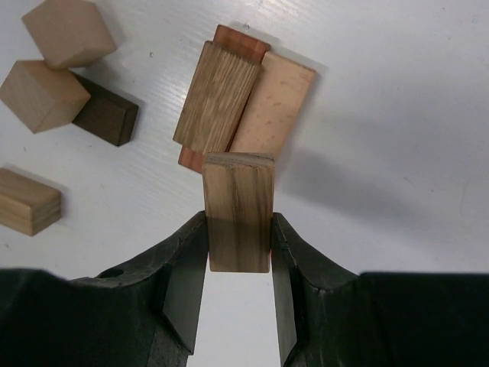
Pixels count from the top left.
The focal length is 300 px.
[request] Suppose a sound pulse were emitted from the camera. Which would it hit sooner, the dark block @ (109,115) or the brown wood block @ (238,179)? Answer in JSON.
[reply] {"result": "the brown wood block"}
[request] If I'm looking into the lens and want the brown wood block @ (238,179) moved next to the dark block @ (109,115), do I move it to my right or left? Answer in JSON.
[reply] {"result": "right"}
[request] Making a collage where they overlap and the real depth order is kept, which of the dark block @ (109,115) or the brown wood block @ (238,179) goes in front? Answer in JSON.
[reply] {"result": "the brown wood block"}
[request] In the camera image, the dark block @ (109,115) is present on which side of the brown wood block @ (238,179): right or left? Answer in JSON.
[reply] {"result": "left"}
